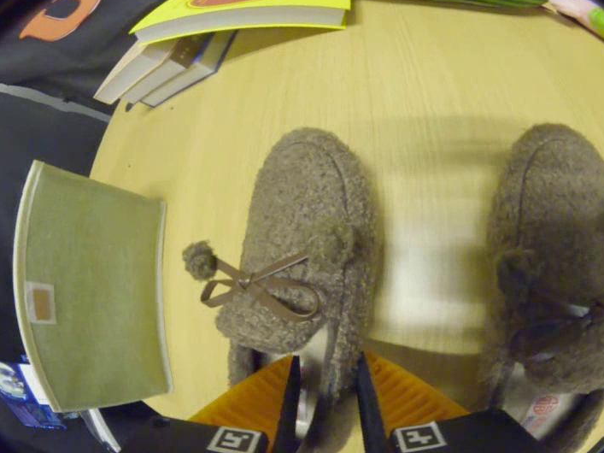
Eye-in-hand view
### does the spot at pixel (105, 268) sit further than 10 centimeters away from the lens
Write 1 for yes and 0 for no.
1

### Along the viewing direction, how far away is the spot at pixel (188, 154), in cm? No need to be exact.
The camera is 32 centimeters from the spot at pixel (188, 154).

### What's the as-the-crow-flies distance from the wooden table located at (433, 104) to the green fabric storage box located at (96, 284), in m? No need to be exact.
Roughly 0.35 meters.

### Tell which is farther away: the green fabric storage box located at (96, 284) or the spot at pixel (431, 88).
The green fabric storage box located at (96, 284), I'd say.

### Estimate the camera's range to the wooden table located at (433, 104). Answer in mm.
I'd estimate 181 millimeters.

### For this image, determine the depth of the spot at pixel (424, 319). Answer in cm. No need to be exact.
I'd say 15 centimeters.

